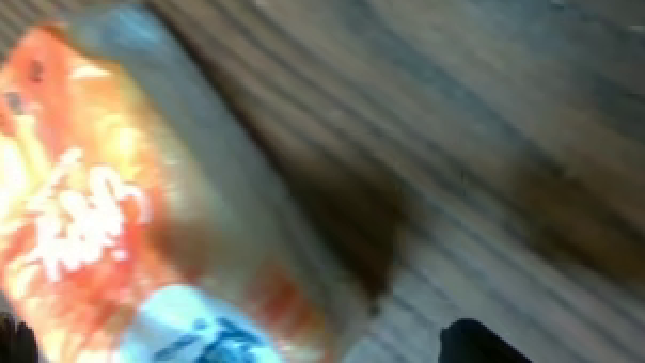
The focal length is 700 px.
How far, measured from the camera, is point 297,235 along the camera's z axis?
0.123 metres

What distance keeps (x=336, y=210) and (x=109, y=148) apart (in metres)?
0.042

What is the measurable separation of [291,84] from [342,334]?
0.143 feet

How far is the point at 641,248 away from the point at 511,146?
2.4 centimetres

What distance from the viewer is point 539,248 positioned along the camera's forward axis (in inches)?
4.61

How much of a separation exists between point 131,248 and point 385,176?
0.045 m

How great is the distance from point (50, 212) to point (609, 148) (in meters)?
0.092

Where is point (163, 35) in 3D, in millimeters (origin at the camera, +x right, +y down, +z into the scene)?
(-29, -27, 124)

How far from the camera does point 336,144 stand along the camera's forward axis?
4.90 inches

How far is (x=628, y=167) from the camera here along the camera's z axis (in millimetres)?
109

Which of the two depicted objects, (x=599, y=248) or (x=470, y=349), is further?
(x=599, y=248)

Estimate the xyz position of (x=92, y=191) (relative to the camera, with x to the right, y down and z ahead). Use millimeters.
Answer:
(-39, 2, 115)

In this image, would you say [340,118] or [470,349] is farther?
[340,118]

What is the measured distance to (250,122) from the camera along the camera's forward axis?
0.424ft

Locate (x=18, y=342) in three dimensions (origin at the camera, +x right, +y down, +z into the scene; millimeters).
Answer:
(-38, 20, 86)

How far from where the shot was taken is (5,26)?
144 millimetres

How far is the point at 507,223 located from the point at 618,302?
0.020 meters

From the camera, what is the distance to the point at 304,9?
0.120 metres

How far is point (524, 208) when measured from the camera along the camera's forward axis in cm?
11.6

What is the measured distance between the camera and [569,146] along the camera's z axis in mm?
111
